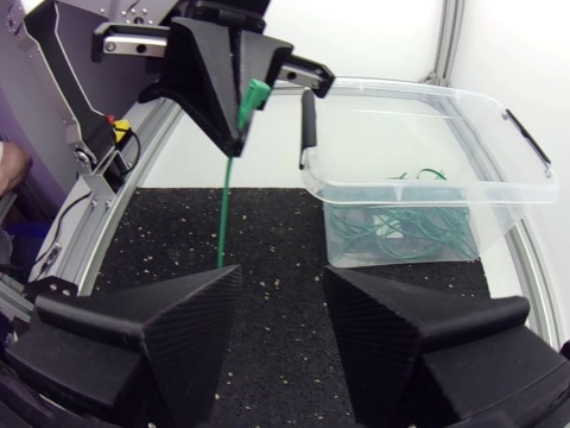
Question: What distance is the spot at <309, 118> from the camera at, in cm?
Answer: Maybe 23.8 cm.

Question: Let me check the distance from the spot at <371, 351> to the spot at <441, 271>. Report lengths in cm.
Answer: Looks like 31.3 cm.

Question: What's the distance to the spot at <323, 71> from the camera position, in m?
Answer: Approximately 0.174 m.

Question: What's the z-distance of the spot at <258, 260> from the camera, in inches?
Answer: Roughly 14.1 in from the viewpoint.

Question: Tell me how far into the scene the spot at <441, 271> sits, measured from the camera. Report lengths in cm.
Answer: It's roughly 31.9 cm from the lens.

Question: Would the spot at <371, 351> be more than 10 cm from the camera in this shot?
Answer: no

